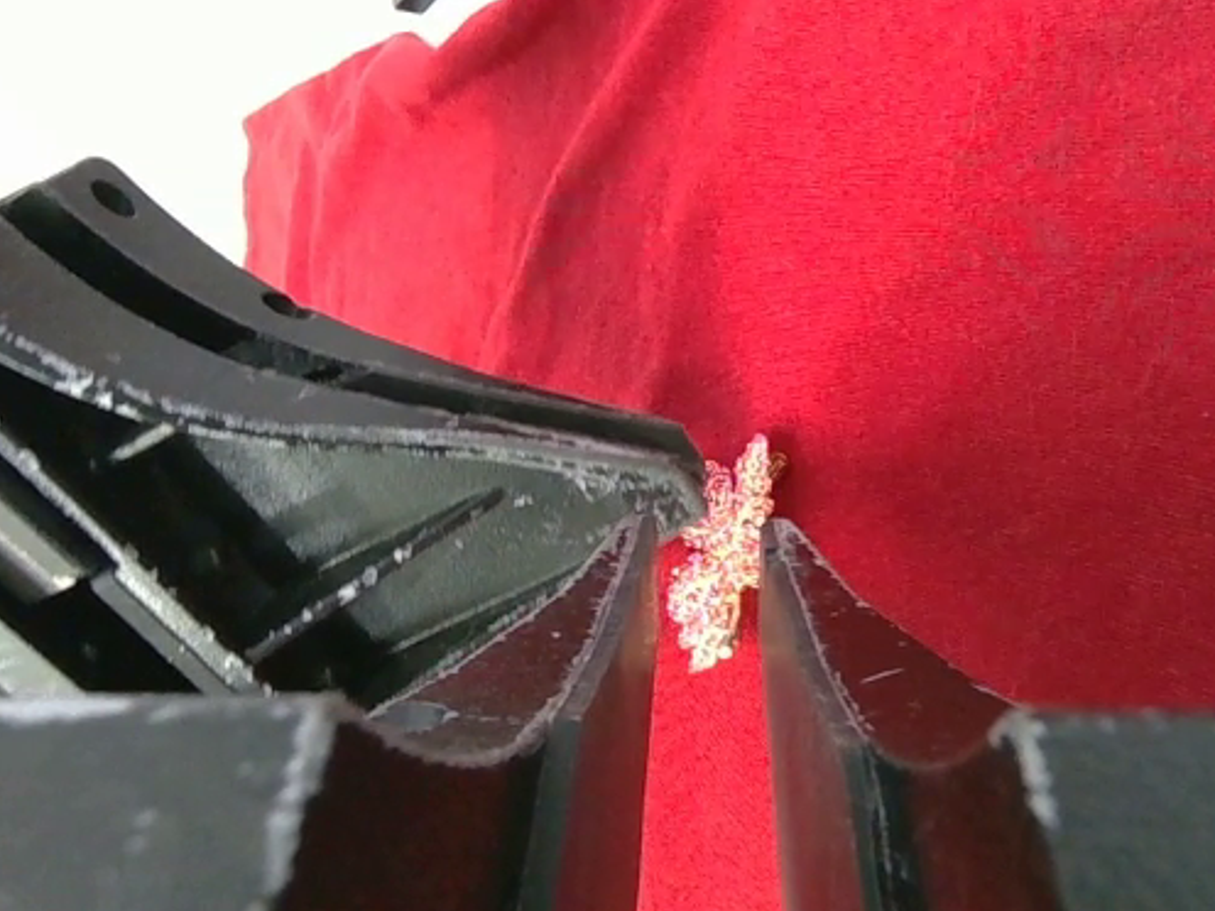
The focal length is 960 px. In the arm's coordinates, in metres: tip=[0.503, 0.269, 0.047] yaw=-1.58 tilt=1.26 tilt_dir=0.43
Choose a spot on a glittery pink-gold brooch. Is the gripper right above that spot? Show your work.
Glittery pink-gold brooch: pixel (716, 571)
Going straight down, the gripper lands at: (806, 540)
Error right in the picture ≈ -0.020 m
Error up in the picture ≈ -0.005 m
Picture right, in the arm's axes = (cos(yaw), sin(yaw)) = (cos(-1.58), sin(-1.58)) = (-0.009, -1.000)
Picture up, in the arm's axes = (-sin(yaw), cos(yaw)) = (1.000, -0.009)
Move = error right × picture right + error up × picture up = -0.020 × (-0.009, -1.000) + (-0.005) × (1.000, -0.009) = (-0.005, 0.020) m
Goal = tip + move = (0.503, 0.269) + (-0.005, 0.020) = (0.498, 0.289) m
Distance to move = √((-0.005)² + 0.020²) = 0.021 m
Lined up (within 0.02 m)? 0.021 ≥ 0.02, so no
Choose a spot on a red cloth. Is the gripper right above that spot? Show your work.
Red cloth: pixel (1027, 177)
Going straight down, the gripper lands at: (806, 540)
Error right in the picture ≈ 0.049 m
Error up in the picture ≈ 0.047 m
Picture right, in the arm's axes = (cos(yaw), sin(yaw)) = (cos(-1.58), sin(-1.58)) = (-0.009, -1.000)
Picture up, in the arm's axes = (-sin(yaw), cos(yaw)) = (1.000, -0.009)
Move = error right × picture right + error up × picture up = 0.049 × (-0.009, -1.000) + 0.047 × (1.000, -0.009) = (0.047, -0.049) m
Goal = tip + move = (0.503, 0.269) + (0.047, -0.049) = (0.550, 0.220) m
Distance to move = √(0.047² + (-0.049)²) = 0.068 m
Lined up (within 0.02 m)? 0.068 ≥ 0.02, so no
